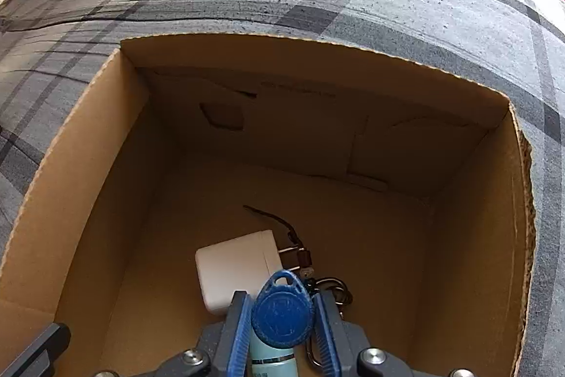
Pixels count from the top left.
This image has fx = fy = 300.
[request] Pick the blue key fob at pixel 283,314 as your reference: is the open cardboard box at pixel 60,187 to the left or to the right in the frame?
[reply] left
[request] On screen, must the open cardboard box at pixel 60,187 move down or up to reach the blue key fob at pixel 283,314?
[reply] down
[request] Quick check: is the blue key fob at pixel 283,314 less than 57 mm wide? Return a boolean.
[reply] true
